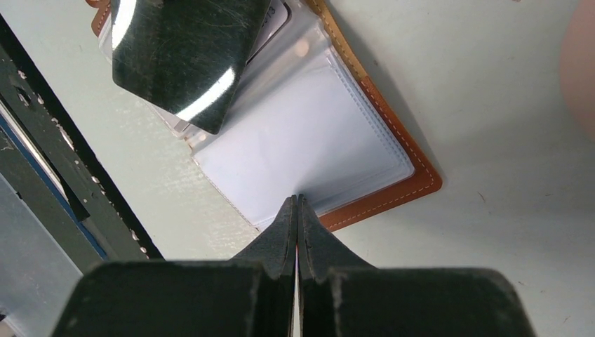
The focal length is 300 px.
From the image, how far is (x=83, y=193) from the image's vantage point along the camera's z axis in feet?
0.785

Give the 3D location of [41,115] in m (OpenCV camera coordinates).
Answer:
(-0.182, -0.037, 0.211)

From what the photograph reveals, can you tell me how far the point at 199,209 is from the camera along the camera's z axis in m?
0.197

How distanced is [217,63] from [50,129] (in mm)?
176

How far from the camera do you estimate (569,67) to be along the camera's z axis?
3.76 inches

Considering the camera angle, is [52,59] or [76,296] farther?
[52,59]

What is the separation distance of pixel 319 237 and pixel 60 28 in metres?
0.188

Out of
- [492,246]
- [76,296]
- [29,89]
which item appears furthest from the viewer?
[29,89]

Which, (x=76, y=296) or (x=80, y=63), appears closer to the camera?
(x=76, y=296)

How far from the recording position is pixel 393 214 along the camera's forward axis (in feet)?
0.475

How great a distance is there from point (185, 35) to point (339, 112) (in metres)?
0.066

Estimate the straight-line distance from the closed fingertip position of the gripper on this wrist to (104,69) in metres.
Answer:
0.134

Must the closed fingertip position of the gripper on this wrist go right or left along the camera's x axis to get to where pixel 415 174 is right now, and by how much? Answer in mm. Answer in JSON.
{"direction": "right", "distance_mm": 50}

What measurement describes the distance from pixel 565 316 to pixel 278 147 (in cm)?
15.2

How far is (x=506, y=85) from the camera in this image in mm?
104

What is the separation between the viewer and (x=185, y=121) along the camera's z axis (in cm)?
13.6

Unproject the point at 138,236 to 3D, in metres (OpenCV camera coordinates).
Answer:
(-0.130, 0.054, 0.242)

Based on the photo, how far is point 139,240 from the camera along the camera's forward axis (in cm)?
24.4

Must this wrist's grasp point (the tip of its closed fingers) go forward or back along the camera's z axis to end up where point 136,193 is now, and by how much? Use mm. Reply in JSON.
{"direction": "forward", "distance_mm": 66}

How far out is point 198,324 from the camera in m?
0.029

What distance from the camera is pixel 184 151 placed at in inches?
6.97

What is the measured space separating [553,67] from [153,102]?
15.2 cm

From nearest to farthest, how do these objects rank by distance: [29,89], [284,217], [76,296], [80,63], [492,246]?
[76,296], [284,217], [492,246], [80,63], [29,89]

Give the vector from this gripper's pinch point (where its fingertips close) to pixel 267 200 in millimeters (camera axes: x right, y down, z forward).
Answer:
(-15, 0, 8)

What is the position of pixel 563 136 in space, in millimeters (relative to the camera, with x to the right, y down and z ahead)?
(92, -11, 105)

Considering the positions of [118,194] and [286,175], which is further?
[118,194]

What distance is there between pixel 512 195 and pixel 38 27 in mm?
260
